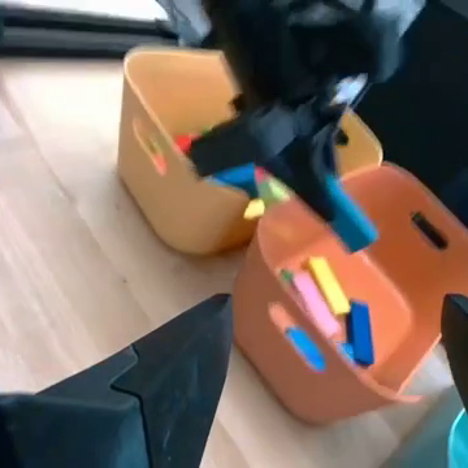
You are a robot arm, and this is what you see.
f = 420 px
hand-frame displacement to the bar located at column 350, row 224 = Right: 1.1in, then down: 1.9in, then forward: 7.8in.
